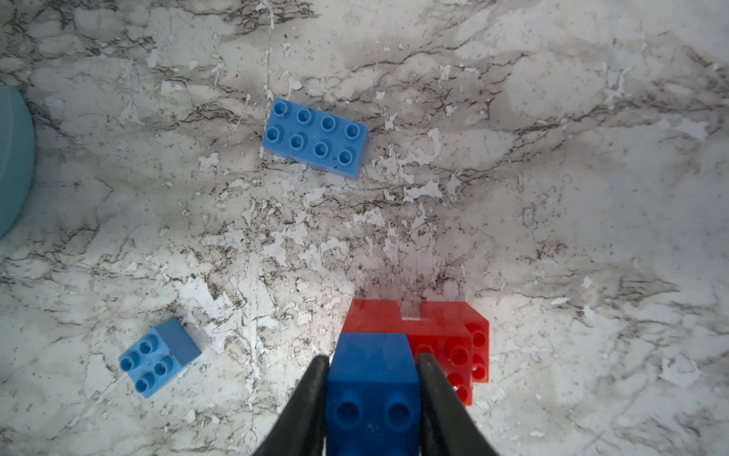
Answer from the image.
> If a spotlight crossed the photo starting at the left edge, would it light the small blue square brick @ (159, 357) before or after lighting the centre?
before
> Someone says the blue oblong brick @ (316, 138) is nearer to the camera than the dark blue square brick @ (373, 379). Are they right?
no
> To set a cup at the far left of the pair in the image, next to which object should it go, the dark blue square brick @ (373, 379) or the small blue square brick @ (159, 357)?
the small blue square brick
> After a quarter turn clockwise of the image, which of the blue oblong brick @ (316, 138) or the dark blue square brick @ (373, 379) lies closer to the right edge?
the blue oblong brick
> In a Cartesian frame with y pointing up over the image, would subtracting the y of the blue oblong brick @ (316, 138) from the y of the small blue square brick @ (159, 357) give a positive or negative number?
negative
